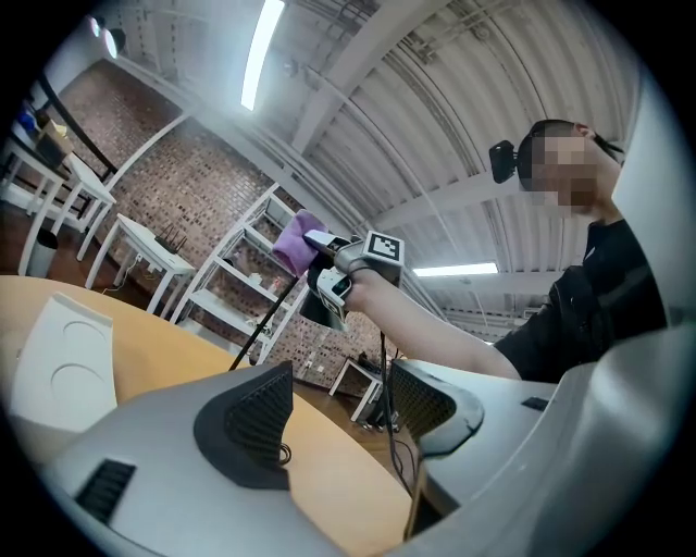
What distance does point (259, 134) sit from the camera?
1609mm

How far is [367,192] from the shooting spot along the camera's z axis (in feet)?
7.583

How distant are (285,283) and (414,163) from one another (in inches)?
87.03

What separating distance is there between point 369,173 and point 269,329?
2280 millimetres

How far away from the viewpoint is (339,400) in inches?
90.39

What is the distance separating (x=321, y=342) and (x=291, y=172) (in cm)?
260.4

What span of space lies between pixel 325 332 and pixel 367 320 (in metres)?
0.835

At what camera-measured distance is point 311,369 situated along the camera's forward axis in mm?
2312

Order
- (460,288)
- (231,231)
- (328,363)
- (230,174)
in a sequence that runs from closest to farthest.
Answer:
(231,231) → (230,174) → (328,363) → (460,288)

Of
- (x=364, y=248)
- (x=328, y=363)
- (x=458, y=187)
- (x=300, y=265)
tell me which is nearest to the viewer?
(x=364, y=248)

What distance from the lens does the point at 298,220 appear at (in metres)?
0.309

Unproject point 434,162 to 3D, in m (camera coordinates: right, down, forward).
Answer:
(0.967, -1.240, 1.458)

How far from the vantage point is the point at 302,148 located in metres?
1.666

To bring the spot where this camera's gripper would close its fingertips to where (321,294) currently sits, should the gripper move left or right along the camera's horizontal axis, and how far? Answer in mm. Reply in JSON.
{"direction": "left", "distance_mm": 45}

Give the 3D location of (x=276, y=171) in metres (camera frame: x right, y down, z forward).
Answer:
(-1.026, -1.551, 2.090)

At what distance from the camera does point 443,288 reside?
3.164m

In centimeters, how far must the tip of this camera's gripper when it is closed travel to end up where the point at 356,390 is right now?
340.1

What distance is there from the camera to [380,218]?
243.0 cm

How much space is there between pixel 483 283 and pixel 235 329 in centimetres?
399.7

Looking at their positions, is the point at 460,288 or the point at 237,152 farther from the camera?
the point at 460,288

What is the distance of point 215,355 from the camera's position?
0.466 m

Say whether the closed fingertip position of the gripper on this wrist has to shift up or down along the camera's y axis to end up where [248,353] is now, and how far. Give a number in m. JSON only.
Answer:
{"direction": "down", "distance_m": 0.871}

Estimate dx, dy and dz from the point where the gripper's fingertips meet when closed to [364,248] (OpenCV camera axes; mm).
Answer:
(20, -94, 134)

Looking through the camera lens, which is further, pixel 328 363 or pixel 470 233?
pixel 328 363

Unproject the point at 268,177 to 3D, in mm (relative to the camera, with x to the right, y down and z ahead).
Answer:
(-1132, -1426, 2050)

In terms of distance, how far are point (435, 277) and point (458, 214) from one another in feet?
5.419

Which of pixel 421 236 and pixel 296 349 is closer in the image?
pixel 296 349
